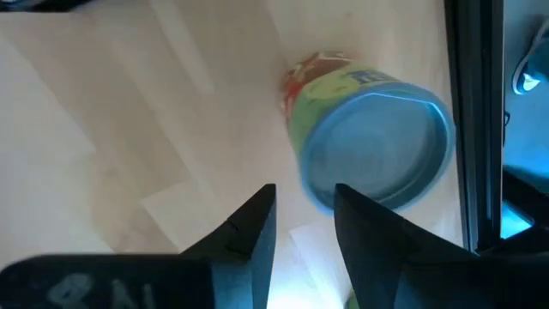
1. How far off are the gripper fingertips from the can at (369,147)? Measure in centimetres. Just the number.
4.2
